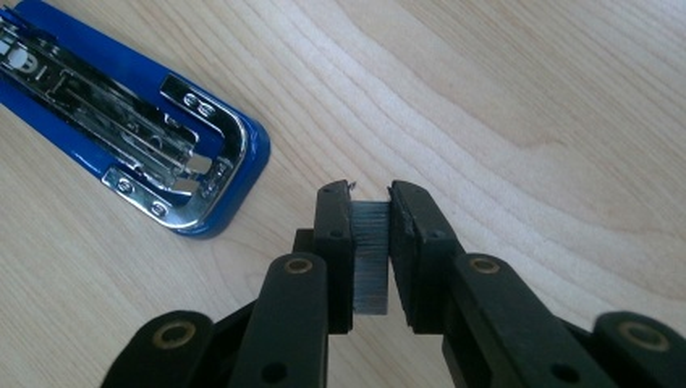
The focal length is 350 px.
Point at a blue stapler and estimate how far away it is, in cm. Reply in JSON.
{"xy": [167, 144], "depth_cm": 14.2}
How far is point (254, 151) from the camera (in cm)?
14.3
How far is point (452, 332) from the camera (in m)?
0.072
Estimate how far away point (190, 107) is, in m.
0.140
